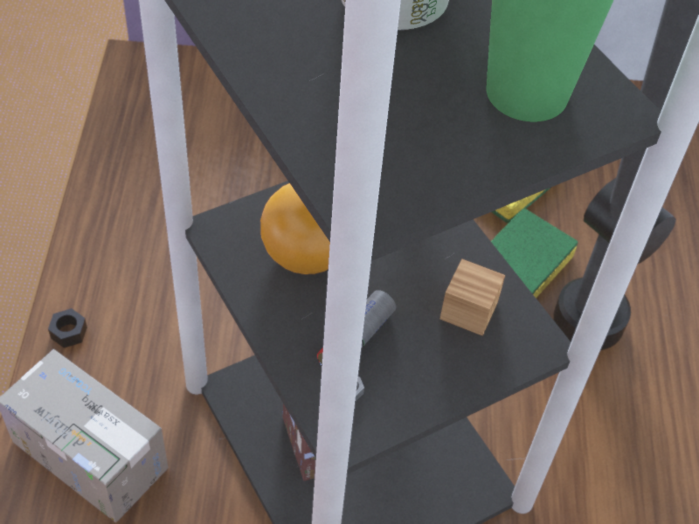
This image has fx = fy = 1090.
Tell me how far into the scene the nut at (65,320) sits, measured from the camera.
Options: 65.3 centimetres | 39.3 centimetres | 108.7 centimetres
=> 108.7 centimetres
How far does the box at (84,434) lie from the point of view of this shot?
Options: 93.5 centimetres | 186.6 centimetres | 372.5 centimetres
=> 93.5 centimetres
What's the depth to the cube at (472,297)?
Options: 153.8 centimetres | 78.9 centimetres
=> 78.9 centimetres
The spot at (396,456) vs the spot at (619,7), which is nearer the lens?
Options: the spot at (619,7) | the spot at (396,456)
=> the spot at (396,456)
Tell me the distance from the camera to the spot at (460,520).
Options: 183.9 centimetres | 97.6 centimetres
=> 97.6 centimetres
